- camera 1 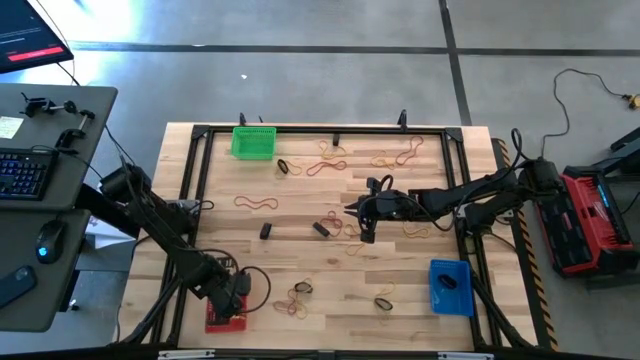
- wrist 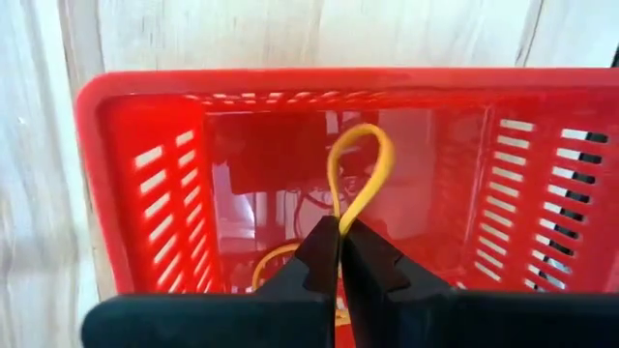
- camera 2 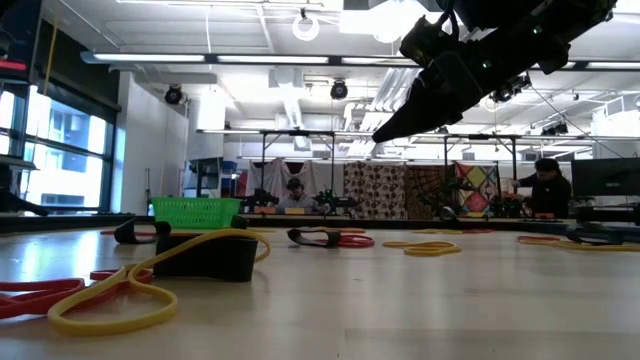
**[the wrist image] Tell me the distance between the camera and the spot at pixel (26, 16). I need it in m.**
0.104 m

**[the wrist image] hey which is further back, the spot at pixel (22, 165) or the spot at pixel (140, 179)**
The spot at pixel (22, 165)

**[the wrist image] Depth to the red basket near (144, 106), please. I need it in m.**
0.077 m

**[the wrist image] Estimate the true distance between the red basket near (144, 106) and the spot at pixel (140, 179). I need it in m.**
0.020 m

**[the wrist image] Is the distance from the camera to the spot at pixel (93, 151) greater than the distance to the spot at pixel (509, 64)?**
No

